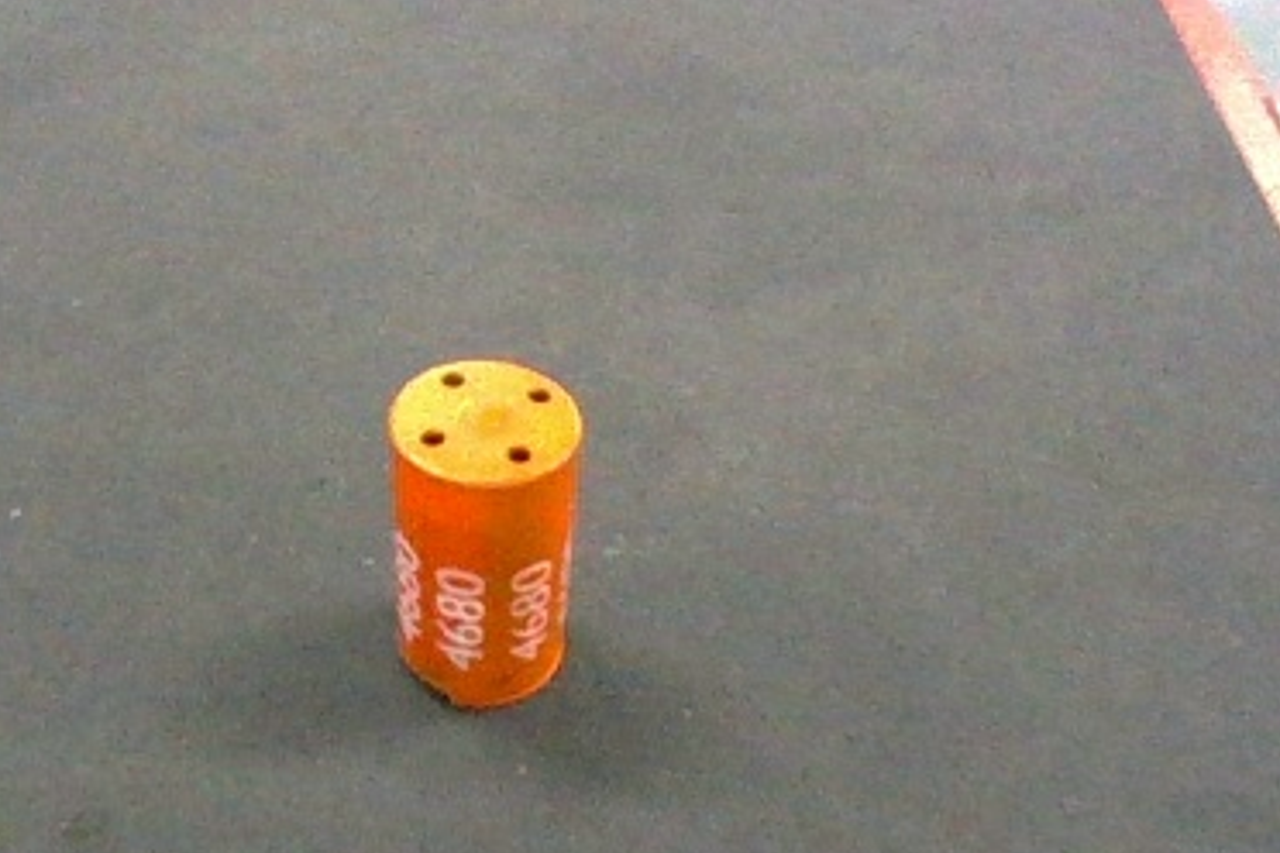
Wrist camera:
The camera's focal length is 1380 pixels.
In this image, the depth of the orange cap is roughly 31 cm.
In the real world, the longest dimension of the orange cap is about 9 cm.
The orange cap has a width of 4 cm.
